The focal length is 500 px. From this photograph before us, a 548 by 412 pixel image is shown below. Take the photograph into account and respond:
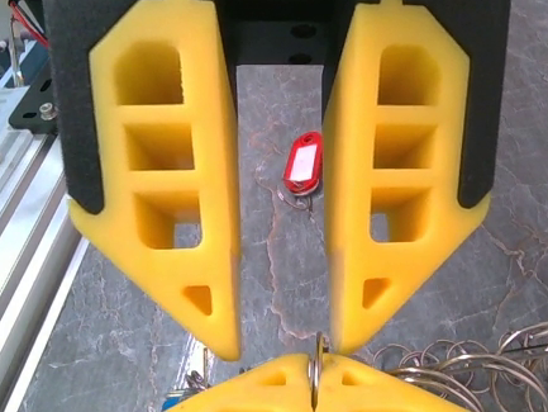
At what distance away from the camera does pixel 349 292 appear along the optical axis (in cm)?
8.8

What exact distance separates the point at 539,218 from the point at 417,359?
0.104 meters

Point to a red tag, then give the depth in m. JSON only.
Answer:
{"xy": [304, 164], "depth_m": 0.300}

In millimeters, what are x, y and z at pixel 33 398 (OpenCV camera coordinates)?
(-115, 92, 249)

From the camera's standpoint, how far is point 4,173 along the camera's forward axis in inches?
14.08

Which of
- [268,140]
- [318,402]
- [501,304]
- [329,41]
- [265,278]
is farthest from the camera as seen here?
[268,140]

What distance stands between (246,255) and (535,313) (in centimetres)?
14.9

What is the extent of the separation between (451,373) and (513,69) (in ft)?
0.738

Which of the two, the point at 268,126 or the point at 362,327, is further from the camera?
the point at 268,126

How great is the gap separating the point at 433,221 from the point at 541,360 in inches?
6.36

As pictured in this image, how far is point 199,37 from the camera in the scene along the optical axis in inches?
3.18

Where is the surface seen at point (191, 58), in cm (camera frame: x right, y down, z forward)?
(-1.3, -2.4, 8.1)

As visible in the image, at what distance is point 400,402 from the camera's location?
71 mm

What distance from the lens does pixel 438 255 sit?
87mm

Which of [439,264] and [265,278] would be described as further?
[265,278]

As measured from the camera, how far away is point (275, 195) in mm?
297

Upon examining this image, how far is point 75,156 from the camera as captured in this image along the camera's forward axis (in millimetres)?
83

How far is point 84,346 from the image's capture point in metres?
0.261
